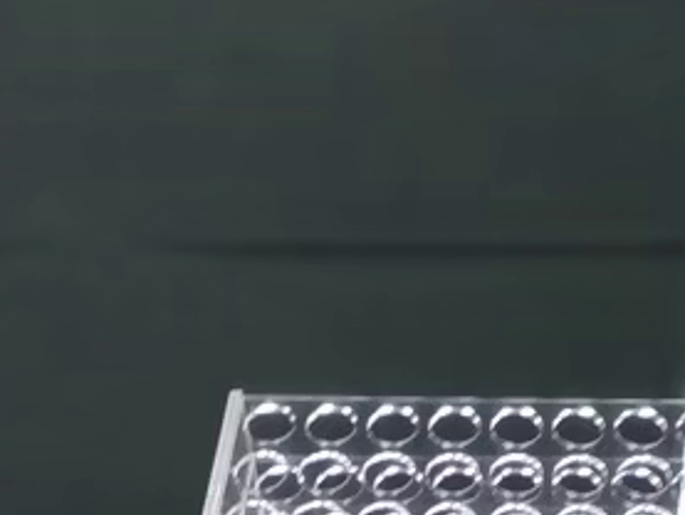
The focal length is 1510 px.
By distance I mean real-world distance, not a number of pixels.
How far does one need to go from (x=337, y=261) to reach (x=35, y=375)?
0.156 metres

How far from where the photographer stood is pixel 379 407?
1.920 feet

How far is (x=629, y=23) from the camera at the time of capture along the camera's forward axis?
3.026 ft

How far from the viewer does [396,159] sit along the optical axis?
830 mm

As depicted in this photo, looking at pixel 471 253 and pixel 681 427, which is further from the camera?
pixel 471 253

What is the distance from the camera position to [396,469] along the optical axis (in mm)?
572

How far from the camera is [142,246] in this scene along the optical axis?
0.787 meters

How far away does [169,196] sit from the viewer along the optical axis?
2.687ft

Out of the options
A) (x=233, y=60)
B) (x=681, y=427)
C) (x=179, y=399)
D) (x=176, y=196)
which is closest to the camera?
(x=681, y=427)

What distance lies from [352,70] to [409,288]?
8.03 inches

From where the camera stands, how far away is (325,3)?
0.963 m

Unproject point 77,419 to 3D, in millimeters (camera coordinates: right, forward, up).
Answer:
(-118, 694, -73)

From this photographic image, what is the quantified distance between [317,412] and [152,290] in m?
0.194

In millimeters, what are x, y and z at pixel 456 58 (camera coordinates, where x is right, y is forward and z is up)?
(68, 905, 120)

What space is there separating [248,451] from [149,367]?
0.144m

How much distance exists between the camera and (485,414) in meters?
0.577

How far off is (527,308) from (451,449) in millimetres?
170

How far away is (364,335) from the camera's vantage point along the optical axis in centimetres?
72.1

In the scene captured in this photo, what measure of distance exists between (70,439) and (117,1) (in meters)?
0.384

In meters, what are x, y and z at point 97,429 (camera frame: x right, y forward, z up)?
(-0.108, 0.688, -0.077)

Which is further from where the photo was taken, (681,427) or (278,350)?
(278,350)

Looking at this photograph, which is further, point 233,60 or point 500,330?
point 233,60

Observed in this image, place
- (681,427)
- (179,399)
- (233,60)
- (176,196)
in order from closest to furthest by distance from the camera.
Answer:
(681,427), (179,399), (176,196), (233,60)
